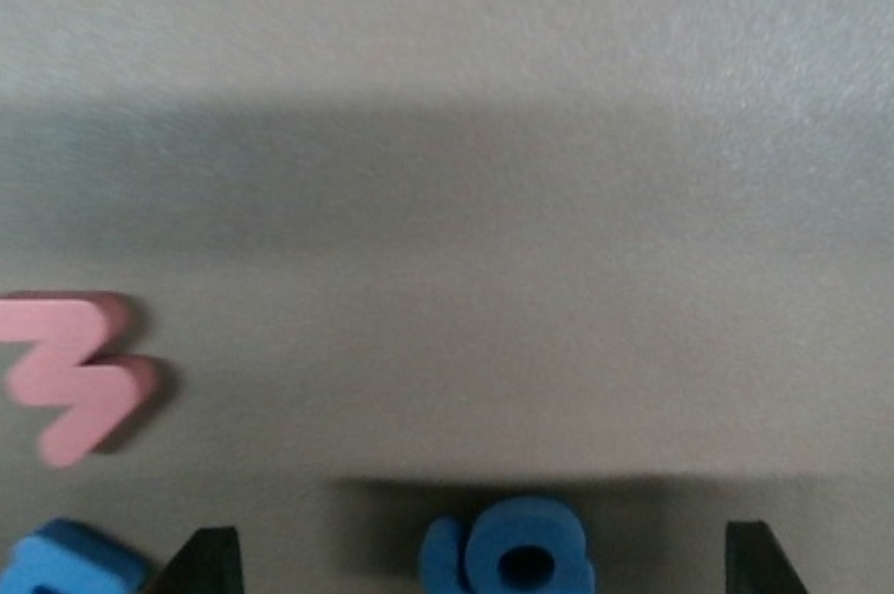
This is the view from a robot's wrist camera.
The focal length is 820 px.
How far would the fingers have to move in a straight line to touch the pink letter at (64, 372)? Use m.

0.088 metres

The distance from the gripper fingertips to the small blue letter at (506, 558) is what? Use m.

0.008 metres

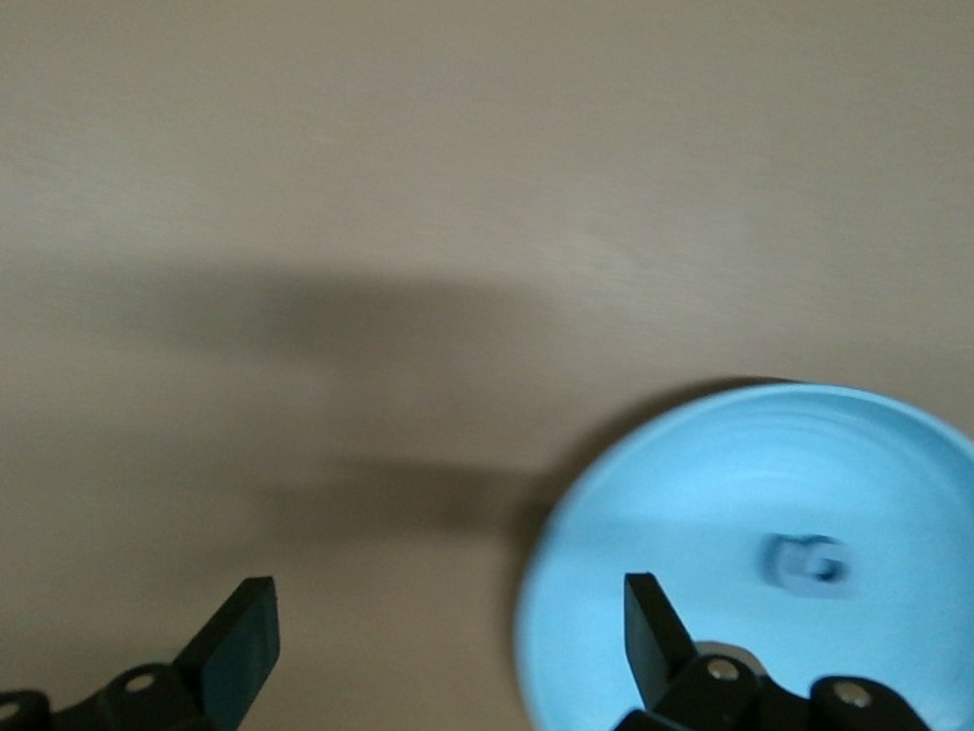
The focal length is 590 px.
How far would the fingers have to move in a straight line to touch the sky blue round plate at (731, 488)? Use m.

0.128 metres

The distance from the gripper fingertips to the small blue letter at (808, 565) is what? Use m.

0.154 metres

